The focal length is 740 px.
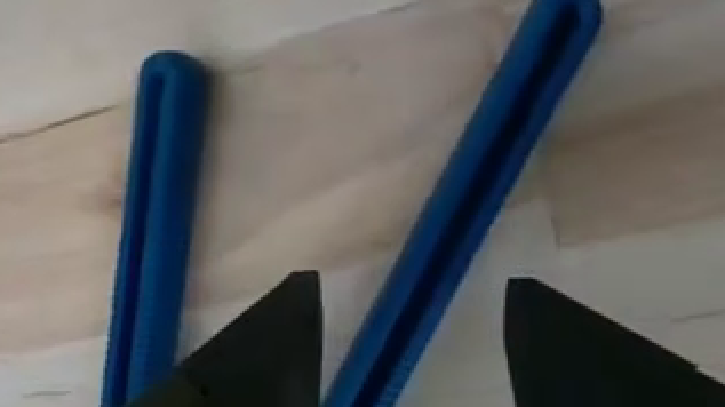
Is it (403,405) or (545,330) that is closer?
(545,330)

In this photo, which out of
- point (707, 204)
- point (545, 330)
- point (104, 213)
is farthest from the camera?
point (104, 213)

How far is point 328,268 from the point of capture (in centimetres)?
13.0

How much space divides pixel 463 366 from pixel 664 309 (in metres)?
0.033

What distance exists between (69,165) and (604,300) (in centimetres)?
10.0

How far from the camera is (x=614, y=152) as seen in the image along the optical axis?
116 mm

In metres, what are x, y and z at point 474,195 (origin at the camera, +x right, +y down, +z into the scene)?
(0.017, -0.001, 0.114)

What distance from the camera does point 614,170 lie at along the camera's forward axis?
0.117 meters

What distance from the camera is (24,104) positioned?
0.470 feet

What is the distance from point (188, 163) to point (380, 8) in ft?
0.140

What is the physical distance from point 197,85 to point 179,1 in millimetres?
18

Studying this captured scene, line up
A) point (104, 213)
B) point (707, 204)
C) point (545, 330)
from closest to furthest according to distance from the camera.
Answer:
point (545, 330), point (707, 204), point (104, 213)

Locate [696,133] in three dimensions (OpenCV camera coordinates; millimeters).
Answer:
(51, -11, 113)

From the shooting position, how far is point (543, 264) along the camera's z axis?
0.121 meters

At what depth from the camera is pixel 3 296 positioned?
0.148m

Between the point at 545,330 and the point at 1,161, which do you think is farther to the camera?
the point at 1,161

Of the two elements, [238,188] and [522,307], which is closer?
[522,307]

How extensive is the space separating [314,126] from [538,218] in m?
0.041

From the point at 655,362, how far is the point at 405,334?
0.047 metres

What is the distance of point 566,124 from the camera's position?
118 millimetres

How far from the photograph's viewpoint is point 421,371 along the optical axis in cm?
12.7

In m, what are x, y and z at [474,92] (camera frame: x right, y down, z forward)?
(0.018, -0.018, 0.121)

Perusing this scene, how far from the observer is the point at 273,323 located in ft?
0.286
